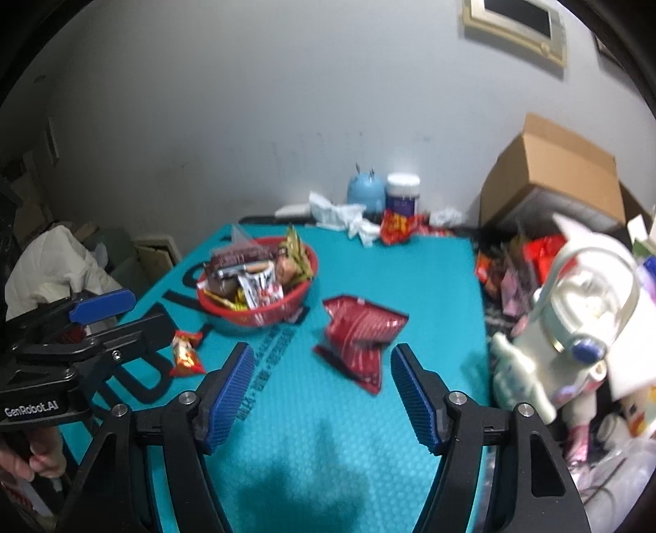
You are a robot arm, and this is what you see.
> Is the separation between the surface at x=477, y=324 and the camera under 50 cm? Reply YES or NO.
YES
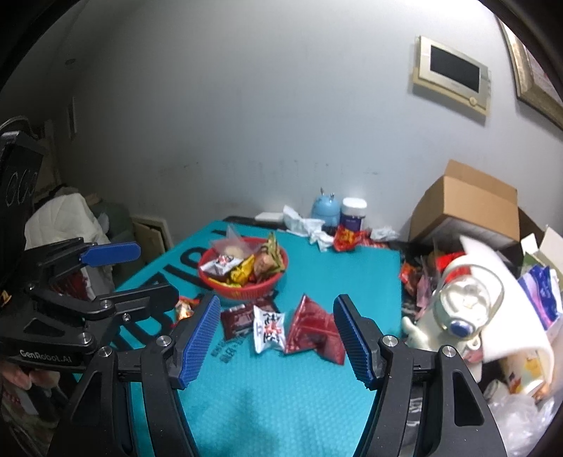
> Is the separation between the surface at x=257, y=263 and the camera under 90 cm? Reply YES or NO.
YES
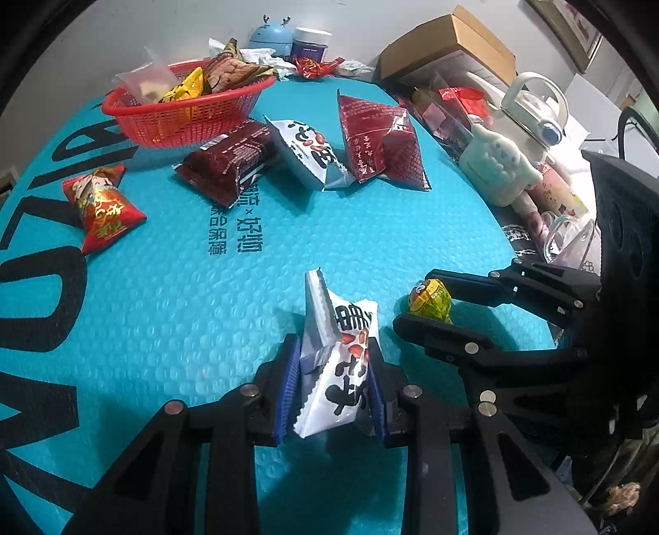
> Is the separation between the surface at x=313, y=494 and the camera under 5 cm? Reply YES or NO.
NO
